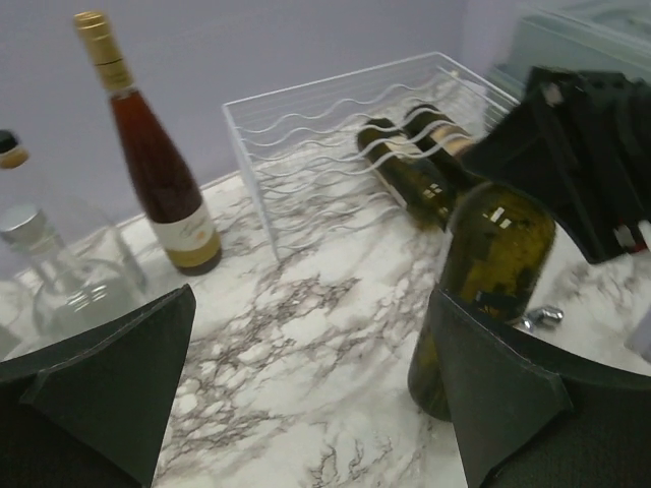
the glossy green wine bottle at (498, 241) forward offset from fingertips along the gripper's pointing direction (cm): 9.5
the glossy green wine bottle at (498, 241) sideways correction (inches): right: 4.8
